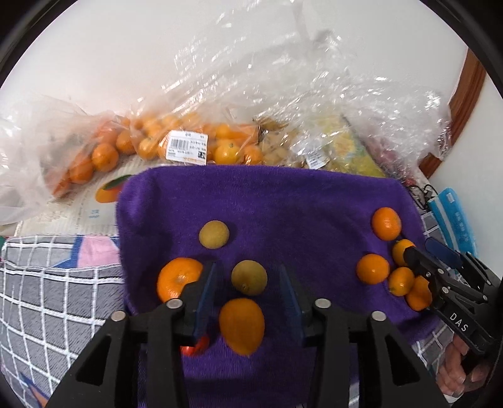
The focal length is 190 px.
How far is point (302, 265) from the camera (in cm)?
17.1
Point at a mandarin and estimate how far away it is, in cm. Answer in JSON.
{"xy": [179, 278], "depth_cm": 12.2}
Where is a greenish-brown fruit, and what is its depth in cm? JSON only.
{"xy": [249, 277], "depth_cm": 13.9}
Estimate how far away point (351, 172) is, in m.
0.231
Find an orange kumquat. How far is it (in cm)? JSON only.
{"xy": [241, 325], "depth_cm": 11.3}
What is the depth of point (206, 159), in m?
0.205
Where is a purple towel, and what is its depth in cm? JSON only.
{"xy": [283, 201], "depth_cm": 20.4}
